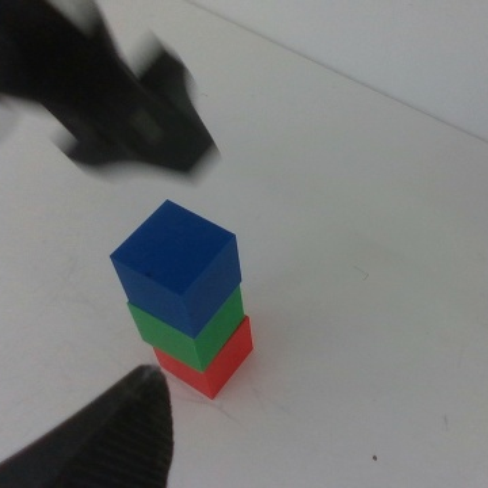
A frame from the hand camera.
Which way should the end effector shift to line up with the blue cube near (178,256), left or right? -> left
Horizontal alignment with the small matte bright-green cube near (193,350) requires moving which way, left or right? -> left
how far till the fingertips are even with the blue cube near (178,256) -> 22 centimeters
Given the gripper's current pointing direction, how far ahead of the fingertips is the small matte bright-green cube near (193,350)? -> 24 centimeters
